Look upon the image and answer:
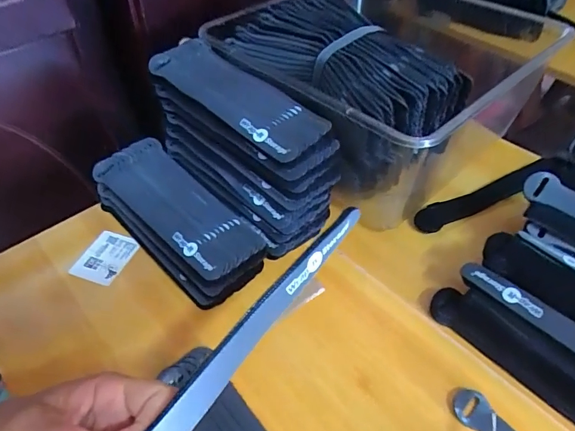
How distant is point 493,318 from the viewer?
33.8 cm

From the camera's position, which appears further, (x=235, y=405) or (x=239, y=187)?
(x=239, y=187)

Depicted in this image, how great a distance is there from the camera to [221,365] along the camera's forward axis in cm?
21.4

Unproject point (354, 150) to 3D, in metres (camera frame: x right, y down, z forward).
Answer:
(0.063, -0.061, 0.388)

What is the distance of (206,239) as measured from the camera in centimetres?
37.9

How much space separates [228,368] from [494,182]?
15.75 inches

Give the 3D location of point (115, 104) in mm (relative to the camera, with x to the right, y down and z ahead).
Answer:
(-264, -171, 635)

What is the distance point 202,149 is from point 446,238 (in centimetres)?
27.8

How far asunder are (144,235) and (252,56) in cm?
22.0

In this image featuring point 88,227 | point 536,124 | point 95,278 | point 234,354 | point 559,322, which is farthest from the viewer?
point 536,124

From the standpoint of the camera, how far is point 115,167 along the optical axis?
17.61 inches

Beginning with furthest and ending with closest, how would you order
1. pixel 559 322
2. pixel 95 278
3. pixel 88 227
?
pixel 88 227, pixel 95 278, pixel 559 322

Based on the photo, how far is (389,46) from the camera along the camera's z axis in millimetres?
412

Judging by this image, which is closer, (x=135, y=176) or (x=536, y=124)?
(x=135, y=176)

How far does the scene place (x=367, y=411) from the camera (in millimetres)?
320

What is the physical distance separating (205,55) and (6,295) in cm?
46.7

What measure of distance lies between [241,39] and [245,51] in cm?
1.3

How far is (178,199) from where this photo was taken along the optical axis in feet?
1.38

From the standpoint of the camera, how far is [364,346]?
35.5cm

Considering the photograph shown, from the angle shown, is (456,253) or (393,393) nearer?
(393,393)

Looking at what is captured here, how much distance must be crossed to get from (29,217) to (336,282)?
0.46 metres

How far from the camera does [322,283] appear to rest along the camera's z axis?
0.40m

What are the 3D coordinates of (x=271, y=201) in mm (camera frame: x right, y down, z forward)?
(-16, -14, 396)
